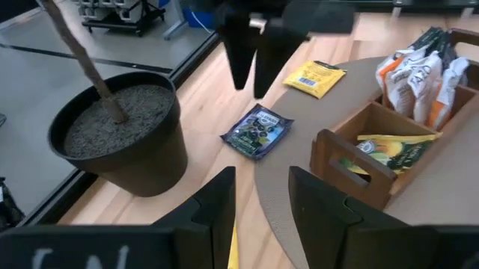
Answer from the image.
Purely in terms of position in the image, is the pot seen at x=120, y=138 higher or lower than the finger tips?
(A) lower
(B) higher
B
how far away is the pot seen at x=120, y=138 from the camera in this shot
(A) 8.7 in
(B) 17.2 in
A
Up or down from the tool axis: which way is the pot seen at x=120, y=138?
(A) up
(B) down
B
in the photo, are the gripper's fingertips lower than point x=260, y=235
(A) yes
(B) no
B
